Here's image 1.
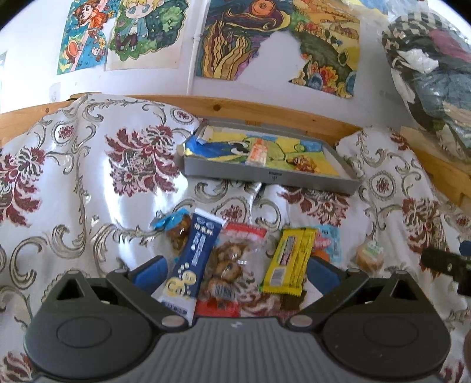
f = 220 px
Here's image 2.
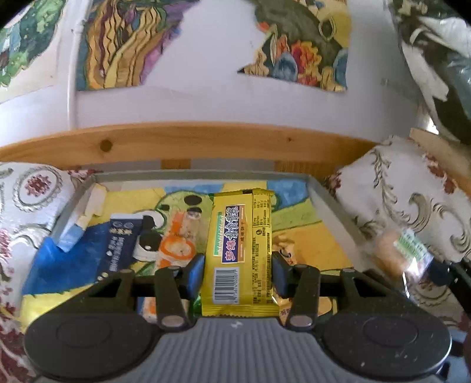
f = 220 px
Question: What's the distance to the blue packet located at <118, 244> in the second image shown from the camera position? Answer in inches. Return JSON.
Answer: {"estimate_in": 8.2}

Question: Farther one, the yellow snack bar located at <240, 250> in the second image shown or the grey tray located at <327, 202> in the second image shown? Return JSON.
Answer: {"estimate": "grey tray"}

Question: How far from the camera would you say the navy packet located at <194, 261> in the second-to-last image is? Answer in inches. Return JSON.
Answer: {"estimate_in": 9.7}

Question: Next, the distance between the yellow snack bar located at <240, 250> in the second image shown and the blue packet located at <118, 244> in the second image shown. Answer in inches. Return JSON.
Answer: {"estimate_in": 5.8}

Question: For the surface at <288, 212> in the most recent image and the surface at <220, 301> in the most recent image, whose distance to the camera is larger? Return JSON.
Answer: {"estimate": "surface at <288, 212> in the most recent image"}

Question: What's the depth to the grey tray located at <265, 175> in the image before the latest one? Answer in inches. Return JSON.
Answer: {"estimate_in": 15.3}

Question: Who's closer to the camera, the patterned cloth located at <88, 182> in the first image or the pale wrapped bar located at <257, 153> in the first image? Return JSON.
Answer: {"estimate": "patterned cloth"}

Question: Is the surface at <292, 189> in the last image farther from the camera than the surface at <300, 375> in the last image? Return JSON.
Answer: {"estimate": true}

